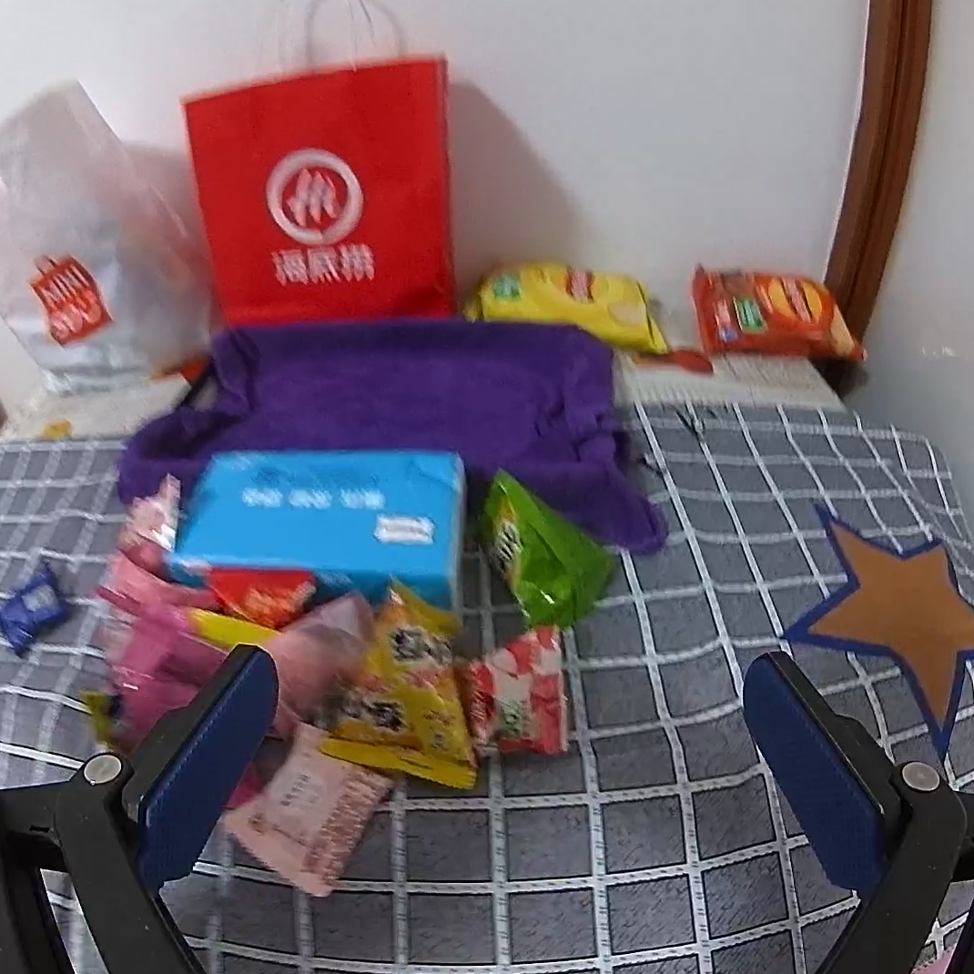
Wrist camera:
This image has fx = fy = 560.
Depth to the purple cloth-lined tray, please. Use centimetres. Reply in plain English.
The photo places the purple cloth-lined tray at a depth of 44.9 cm.

What's the distance from my viewpoint to the red paper bag? Use centimetres. Reply in plain English.
The range from the camera to the red paper bag is 41.2 cm.

Estimate the actual length of the green packet at (544, 557). Use centimetres. Reply in plain English.
The longest visible dimension of the green packet at (544, 557) is 7.8 cm.

Checking: how far is the green packet at (544, 557) from the yellow packet at (398, 684)? Use centimetres. Reply in plain English.
As the crow flies, the green packet at (544, 557) to the yellow packet at (398, 684) is 10.1 cm.

Nearer to camera: the yellow packet at (398, 684), or the small blue packet at (34, 603)? Reply in plain English.
When the yellow packet at (398, 684) and the small blue packet at (34, 603) are compared by distance to the camera, the closer is the yellow packet.

Is the green packet at (544, 557) more than 10 cm in width? Answer yes or no.
no

How far away from the viewer does the red-white packet at (517, 694) sit? Use centimetres. Reply in plain English.
Looking through the camera, the red-white packet at (517, 694) is about 23.6 cm away.

what depth is the blue box at
Use centimetres. Reply in plain English.
The distance from the camera to the blue box is 27.0 cm.

